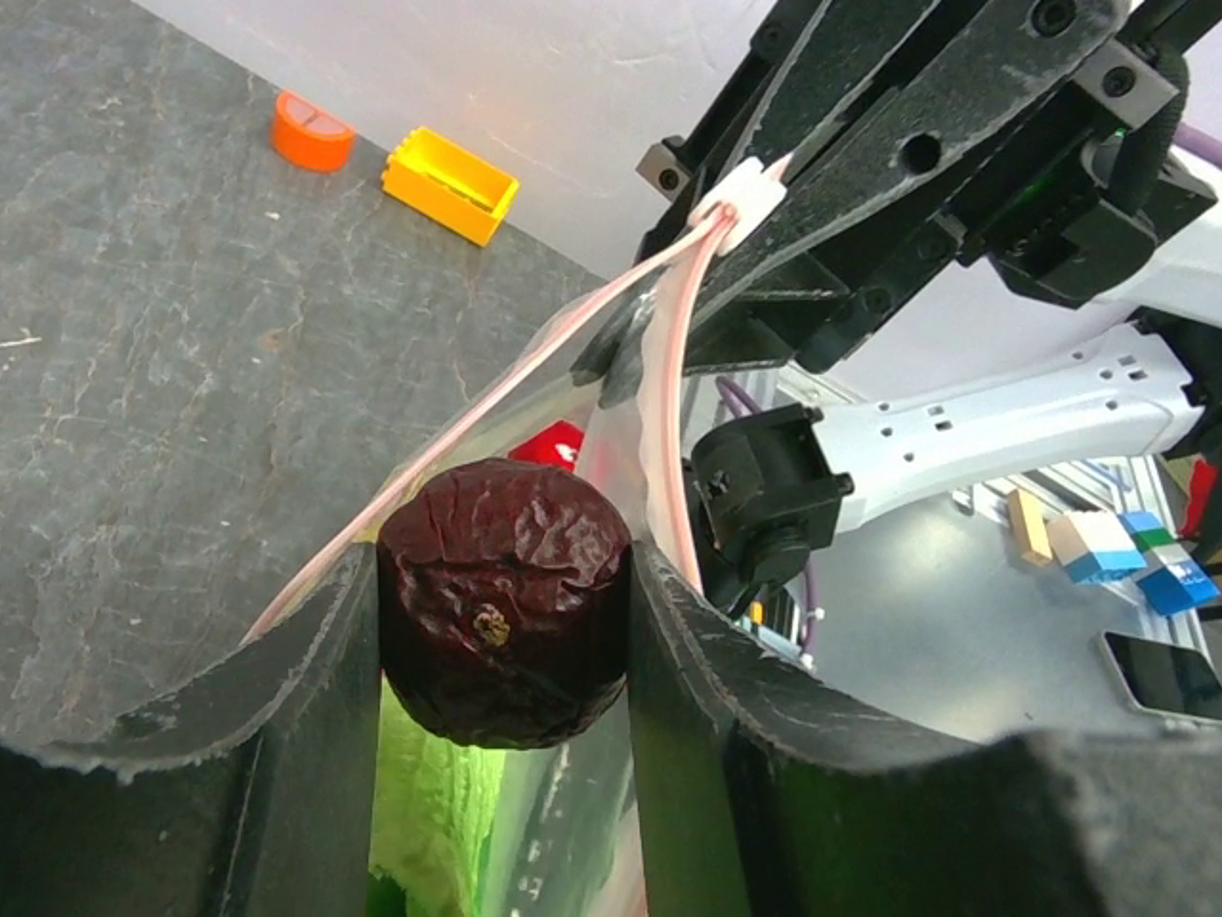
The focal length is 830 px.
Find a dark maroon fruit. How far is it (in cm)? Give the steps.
Pixel: (503, 597)
Opposite edges: (503, 457), (503, 747)
Apparent size = 747 - 457 = 290 px
Real size ~ 4.9 cm
Distance from the camera = focal length * real size / apparent size = 830 * 4.9 / 290 = 14.0 cm
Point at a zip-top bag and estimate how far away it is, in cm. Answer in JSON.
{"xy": [610, 413], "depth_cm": 16.5}
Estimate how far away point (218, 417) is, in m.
0.497
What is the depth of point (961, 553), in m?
0.718
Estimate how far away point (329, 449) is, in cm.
51.6
